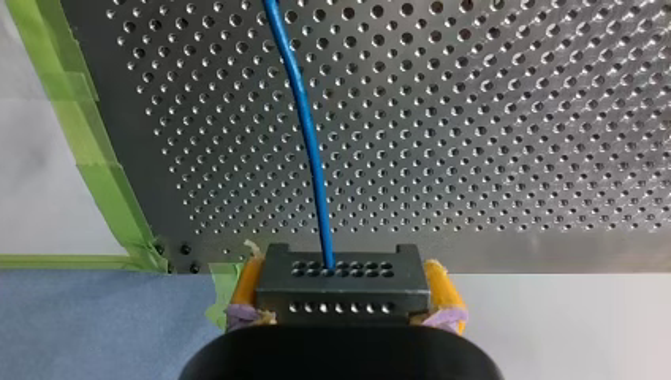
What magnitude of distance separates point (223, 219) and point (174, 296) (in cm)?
20.7

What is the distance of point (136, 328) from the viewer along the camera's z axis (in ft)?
2.119

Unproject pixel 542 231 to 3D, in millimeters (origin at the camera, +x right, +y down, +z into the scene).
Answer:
(195, 27, 456)

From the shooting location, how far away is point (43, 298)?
0.618 metres

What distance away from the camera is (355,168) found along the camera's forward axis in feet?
1.383

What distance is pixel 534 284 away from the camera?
529mm

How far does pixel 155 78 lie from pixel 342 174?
0.565 ft

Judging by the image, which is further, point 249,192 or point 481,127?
point 249,192

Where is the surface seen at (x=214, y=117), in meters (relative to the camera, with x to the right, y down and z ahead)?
(-0.104, -0.072, 0.401)

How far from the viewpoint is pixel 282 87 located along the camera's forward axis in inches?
14.70

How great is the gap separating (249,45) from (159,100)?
96 mm

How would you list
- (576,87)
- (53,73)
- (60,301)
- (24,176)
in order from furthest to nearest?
1. (60,301)
2. (24,176)
3. (53,73)
4. (576,87)

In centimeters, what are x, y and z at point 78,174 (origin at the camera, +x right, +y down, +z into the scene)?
(-24.5, -2.7, 45.2)

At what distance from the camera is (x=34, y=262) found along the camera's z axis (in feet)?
1.822

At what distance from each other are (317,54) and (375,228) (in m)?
0.188

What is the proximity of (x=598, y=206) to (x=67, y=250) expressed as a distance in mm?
549

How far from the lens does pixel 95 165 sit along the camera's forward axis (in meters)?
0.441

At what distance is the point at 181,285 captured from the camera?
612 millimetres

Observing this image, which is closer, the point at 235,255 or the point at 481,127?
the point at 481,127

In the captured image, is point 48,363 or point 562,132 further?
point 48,363

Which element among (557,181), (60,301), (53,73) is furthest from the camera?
(60,301)

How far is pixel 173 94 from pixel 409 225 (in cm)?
24.3

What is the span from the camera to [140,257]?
0.527 meters
